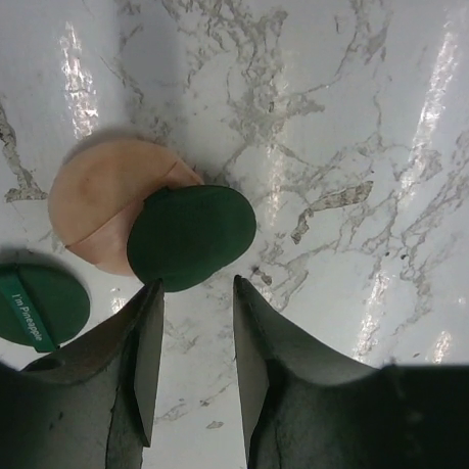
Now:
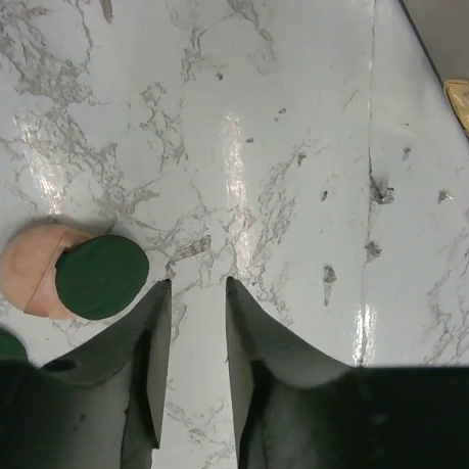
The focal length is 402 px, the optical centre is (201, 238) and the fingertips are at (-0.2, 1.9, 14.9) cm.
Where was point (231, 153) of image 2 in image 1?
[449, 59]
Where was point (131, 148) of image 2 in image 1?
[306, 25]
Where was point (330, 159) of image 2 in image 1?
out of view
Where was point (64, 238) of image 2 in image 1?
[164, 163]
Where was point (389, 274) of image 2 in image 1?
out of view
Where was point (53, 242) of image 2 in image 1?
[150, 163]
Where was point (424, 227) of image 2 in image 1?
out of view
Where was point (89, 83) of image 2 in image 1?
out of view
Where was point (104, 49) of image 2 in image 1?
out of view
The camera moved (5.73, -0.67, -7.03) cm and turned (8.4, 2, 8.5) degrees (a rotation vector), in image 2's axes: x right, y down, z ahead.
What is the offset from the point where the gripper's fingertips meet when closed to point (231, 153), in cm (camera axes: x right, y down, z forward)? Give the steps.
Same point in image 1: (449, 59)
Lens distortion: small
With the camera's turn undone = (449, 59) rotated by (-8.4, -2, -8.5) degrees = (394, 98)
Parallax in x = 394 - 231 = 163 px
Pixels from centre = 394 - 201 = 193 px
Depth = (focal length * move right - pixels from centre * move ahead) / parallax = (402 * 5.73 - 193 * (-7.03)) / 163 = (2303.46 - (-1356.79)) / 163 = 3660.25 / 163 = 22.5 cm
Right of the camera = (x - centre x) * depth / focal length = (231 - 201) * 22.5 / 402 = 1.7 cm
Down from the camera = (y - centre y) * depth / focal length = (153 - 238) * 22.5 / 402 = -4.8 cm
Offset = (right, down, depth) - fingertips = (1.7, -4.8, 22.5) - (-0.2, 1.9, 14.9) = (1.9, -6.7, 7.6) cm
Between the fingers? no
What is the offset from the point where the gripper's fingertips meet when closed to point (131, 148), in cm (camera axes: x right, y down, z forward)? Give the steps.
Same point in image 1: (306, 25)
Lens distortion: small
With the camera's turn undone = (306, 25) rotated by (-8.4, -2, -8.5) degrees = (259, 86)
Parallax in x = 259 - 131 = 128 px
Pixels from centre = 259 - 201 = 58 px
Depth = (focal length * move right - pixels from centre * move ahead) / parallax = (402 * 5.73 - 58 * (-7.03)) / 128 = (2303.46 - (-407.74)) / 128 = 2711.2 / 128 = 21.2 cm
Right of the camera = (x - centre x) * depth / focal length = (131 - 201) * 21.2 / 402 = -3.7 cm
Down from the camera = (y - centre y) * depth / focal length = (148 - 238) * 21.2 / 402 = -4.7 cm
Offset = (right, down, depth) - fingertips = (-3.7, -4.7, 21.2) - (-0.2, 1.9, 14.9) = (-3.5, -6.6, 6.3) cm
Between the fingers? no
